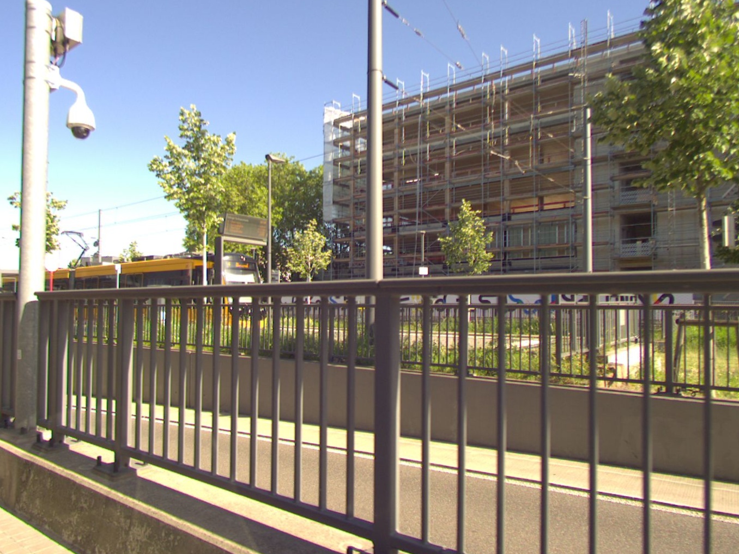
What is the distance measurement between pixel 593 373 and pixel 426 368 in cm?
231

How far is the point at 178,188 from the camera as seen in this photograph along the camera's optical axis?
13684 millimetres

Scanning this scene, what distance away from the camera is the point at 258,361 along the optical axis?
32.9 ft

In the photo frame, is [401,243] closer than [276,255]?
Yes

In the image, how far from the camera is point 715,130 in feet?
23.4

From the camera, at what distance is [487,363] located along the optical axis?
8498 millimetres

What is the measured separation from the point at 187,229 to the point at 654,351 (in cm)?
7225

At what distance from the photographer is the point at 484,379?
25.0 ft

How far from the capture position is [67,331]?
3.35 meters

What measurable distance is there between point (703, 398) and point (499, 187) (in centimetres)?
4428

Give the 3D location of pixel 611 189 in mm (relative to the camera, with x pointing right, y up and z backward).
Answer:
(17381, 6174, -42056)

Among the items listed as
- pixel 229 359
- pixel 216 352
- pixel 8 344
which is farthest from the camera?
pixel 216 352

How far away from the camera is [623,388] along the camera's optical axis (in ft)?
27.1

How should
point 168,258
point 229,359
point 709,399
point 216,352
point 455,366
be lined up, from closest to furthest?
point 709,399 → point 455,366 → point 229,359 → point 216,352 → point 168,258

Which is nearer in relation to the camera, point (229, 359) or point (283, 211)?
point (229, 359)

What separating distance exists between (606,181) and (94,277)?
35886 millimetres

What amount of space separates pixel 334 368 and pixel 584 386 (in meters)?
3.75

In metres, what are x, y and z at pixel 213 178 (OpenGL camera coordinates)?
(-4.02, 2.45, -13.66)

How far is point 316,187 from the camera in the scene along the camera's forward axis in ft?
232

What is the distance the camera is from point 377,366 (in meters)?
9.08

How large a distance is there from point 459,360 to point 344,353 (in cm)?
257

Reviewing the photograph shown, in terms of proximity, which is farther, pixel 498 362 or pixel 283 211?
pixel 283 211

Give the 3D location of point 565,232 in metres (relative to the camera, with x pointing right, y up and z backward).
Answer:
(14.86, 3.29, -43.89)
